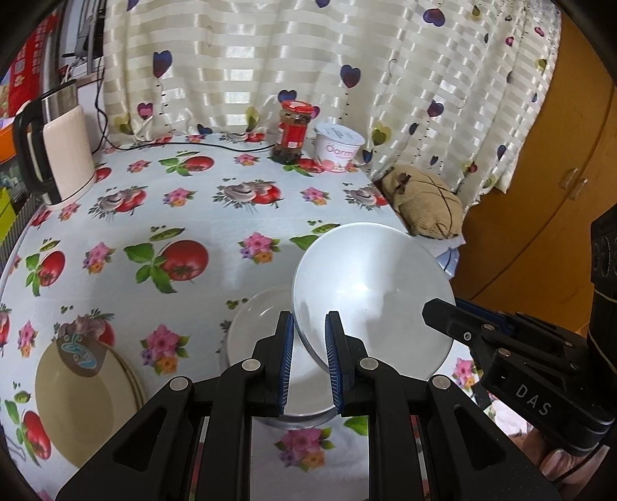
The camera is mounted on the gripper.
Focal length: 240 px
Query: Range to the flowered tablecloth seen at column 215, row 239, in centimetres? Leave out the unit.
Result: 30.9
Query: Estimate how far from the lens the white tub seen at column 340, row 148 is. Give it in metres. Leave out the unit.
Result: 0.452
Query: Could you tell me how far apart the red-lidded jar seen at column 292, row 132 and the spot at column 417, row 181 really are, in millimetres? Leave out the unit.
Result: 417
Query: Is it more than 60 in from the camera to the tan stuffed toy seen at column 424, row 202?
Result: no
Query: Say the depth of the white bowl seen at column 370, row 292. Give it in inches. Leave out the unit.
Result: 7.0
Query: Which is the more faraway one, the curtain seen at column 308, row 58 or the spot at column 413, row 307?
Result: curtain seen at column 308, row 58
